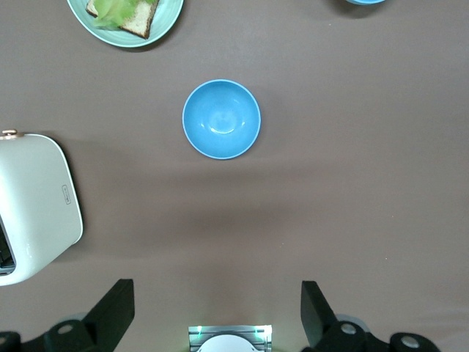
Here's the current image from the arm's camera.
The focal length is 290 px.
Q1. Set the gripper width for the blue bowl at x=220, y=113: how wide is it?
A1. Edge to edge, the blue bowl at x=220, y=113 spans 136mm.

